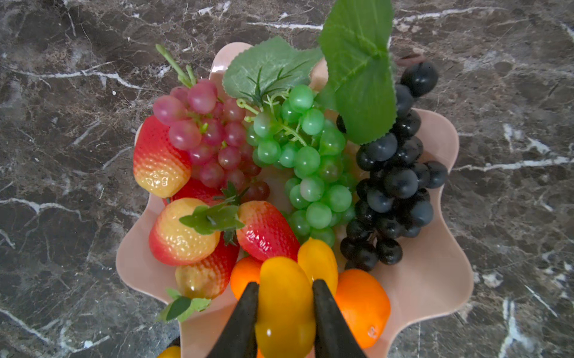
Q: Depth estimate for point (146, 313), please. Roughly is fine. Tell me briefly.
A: The estimated depth of point (146, 313) from the camera is 21 centimetres.
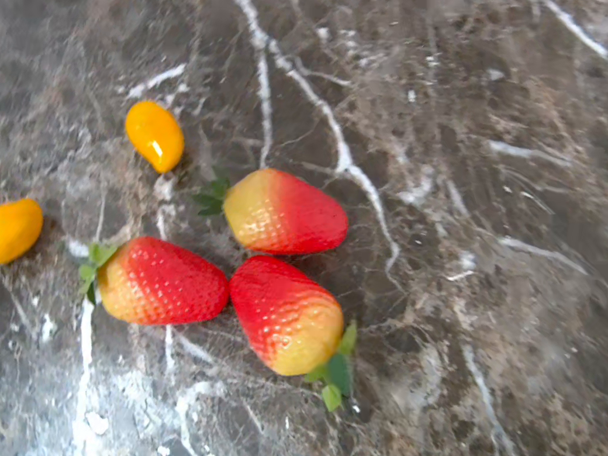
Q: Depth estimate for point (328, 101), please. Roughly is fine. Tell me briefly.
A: The estimated depth of point (328, 101) from the camera is 24 centimetres.
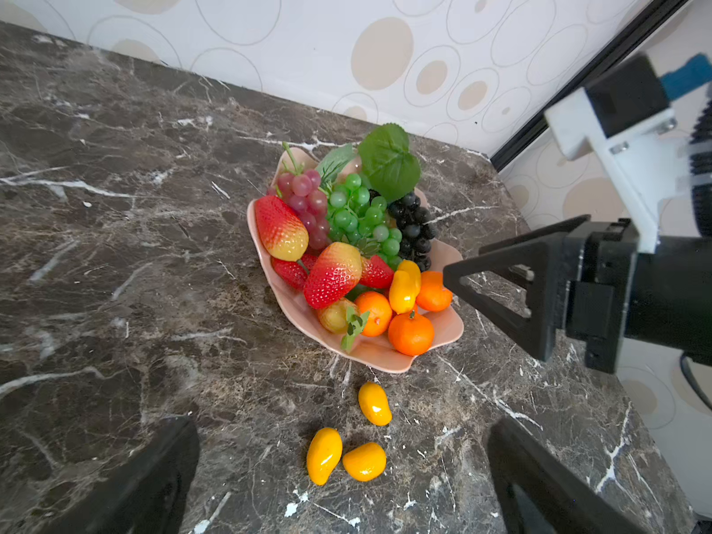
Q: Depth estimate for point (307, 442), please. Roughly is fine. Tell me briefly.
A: The estimated depth of point (307, 442) from the camera is 26 centimetres.
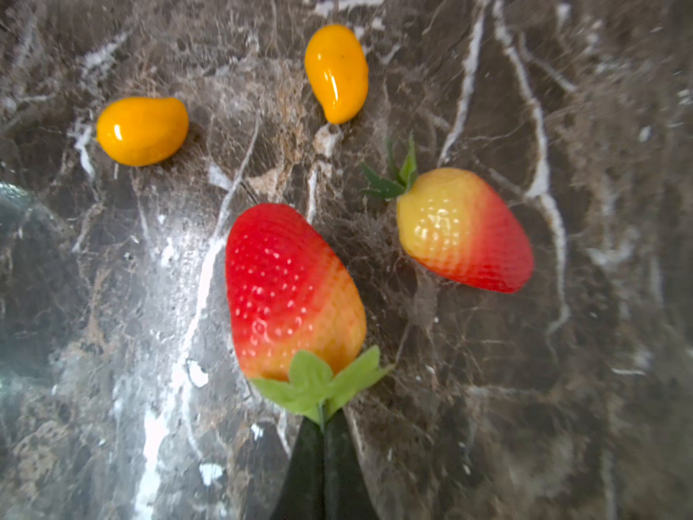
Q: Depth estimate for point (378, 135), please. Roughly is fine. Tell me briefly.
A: The estimated depth of point (378, 135) from the camera is 14 centimetres.
